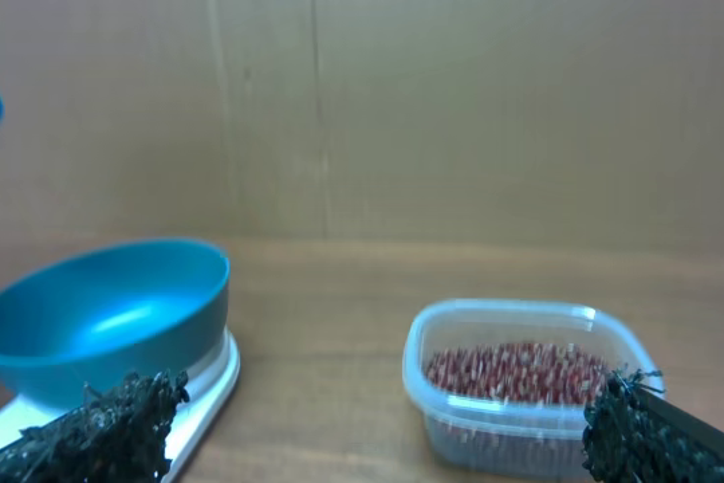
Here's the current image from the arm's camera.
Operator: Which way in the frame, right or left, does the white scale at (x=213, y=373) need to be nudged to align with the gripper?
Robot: right
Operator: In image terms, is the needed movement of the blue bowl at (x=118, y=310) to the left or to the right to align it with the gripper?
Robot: right
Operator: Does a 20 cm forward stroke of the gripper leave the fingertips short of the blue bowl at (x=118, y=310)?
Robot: yep
